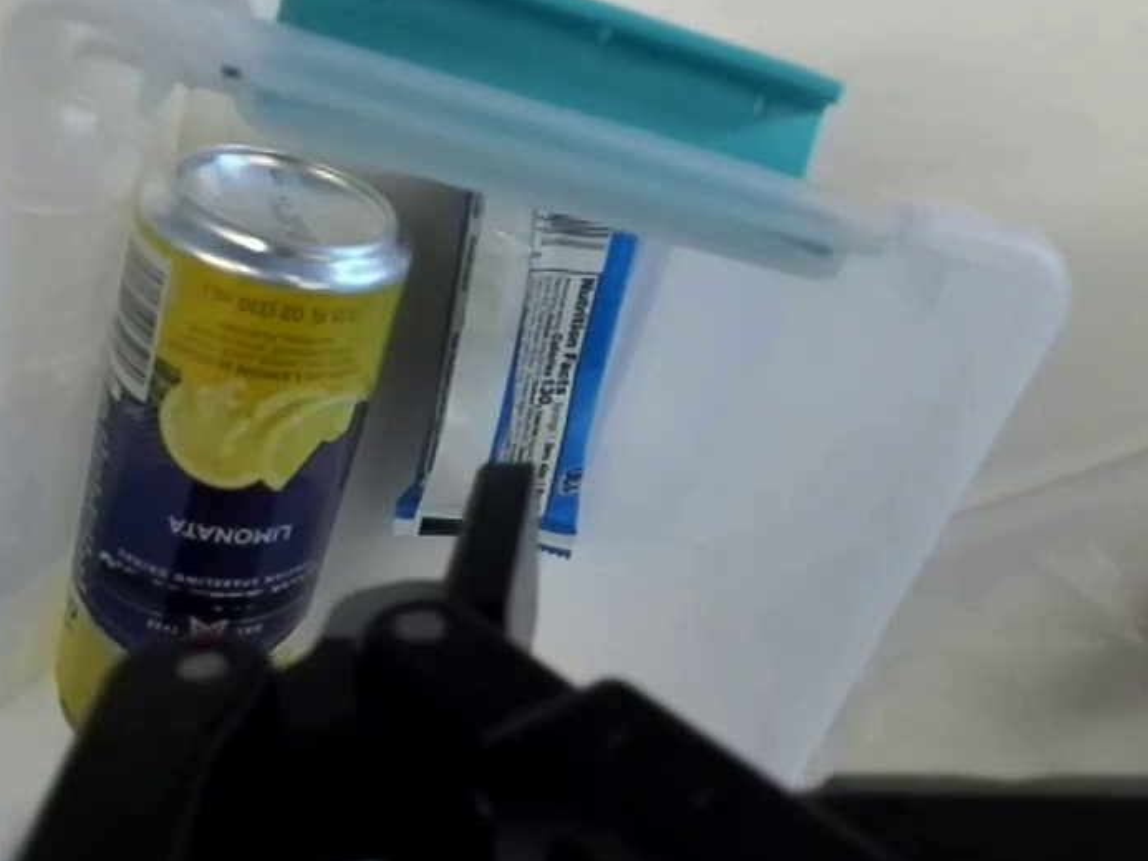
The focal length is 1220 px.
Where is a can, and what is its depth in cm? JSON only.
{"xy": [264, 272], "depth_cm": 24.0}
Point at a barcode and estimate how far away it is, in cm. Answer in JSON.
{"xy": [146, 272], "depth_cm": 24.5}
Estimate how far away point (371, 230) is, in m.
0.260
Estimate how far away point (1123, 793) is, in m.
0.096
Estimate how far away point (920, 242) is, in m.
0.182
